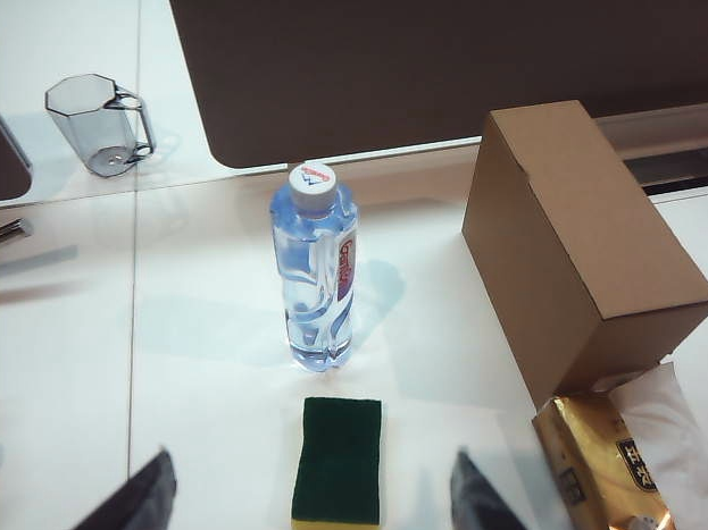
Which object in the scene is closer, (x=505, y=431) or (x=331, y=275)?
(x=331, y=275)

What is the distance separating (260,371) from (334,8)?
36.7 centimetres

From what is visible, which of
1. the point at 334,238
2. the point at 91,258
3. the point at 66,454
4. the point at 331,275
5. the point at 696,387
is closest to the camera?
the point at 334,238

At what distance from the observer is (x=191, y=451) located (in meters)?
0.462

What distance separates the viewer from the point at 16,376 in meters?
0.502

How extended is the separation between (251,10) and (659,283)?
1.403 feet

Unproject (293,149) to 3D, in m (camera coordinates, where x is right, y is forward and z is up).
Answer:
(-0.075, 0.643, 0.144)

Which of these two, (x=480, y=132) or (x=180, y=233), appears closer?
(x=180, y=233)

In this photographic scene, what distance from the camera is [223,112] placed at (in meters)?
0.583

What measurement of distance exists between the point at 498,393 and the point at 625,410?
4.45 inches

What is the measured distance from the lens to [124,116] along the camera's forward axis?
2.031 feet

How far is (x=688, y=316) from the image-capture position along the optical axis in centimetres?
36.7

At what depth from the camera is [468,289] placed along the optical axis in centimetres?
57.1

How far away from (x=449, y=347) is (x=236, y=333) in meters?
0.219

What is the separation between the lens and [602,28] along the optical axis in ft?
1.970

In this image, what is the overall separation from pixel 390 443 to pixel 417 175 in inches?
14.13

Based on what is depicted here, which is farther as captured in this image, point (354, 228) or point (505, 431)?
point (505, 431)

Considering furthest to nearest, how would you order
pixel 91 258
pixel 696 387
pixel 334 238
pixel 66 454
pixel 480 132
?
pixel 480 132 → pixel 91 258 → pixel 696 387 → pixel 66 454 → pixel 334 238

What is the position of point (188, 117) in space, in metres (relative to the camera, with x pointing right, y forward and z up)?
(-0.238, 0.746, 0.212)

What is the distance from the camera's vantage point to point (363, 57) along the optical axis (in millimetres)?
564

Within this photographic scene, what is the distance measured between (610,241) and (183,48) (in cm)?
43.4

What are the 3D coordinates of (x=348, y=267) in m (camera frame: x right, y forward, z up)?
(-0.004, 0.389, -0.002)

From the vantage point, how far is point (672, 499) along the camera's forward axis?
381 millimetres
